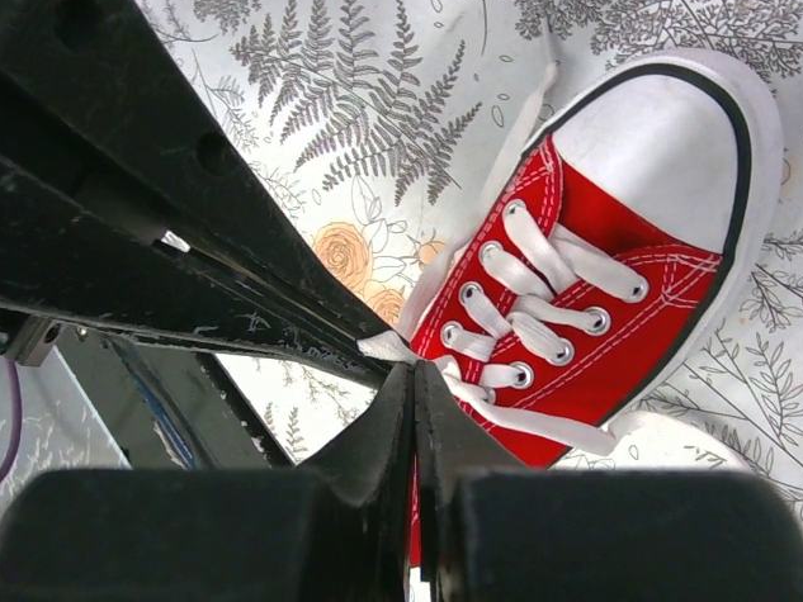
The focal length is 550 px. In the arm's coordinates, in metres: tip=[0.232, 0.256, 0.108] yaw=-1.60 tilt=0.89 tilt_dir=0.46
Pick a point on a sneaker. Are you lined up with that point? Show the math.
Sneaker: at (568, 304)
Going straight down, the gripper lands at: (487, 341)
Offset right in the image ≈ 0.026 m
Offset up in the image ≈ 0.014 m
Image right, in the arm's axes = (cos(yaw), sin(yaw)) = (cos(-1.60), sin(-1.60)) = (-0.029, -1.000)
Image up, in the arm's axes = (-sin(yaw), cos(yaw)) = (1.000, -0.029)
Move = offset right × image right + offset up × image up = 0.026 × (-0.029, -1.000) + 0.014 × (1.000, -0.029) = (0.013, -0.026) m
Target = tip + move = (0.232, 0.256) + (0.013, -0.026) = (0.245, 0.230) m
Length of the move = √(0.013² + (-0.026)²) = 0.029 m
Lined up (within 0.02 m)? 0.029 ≥ 0.02, so no
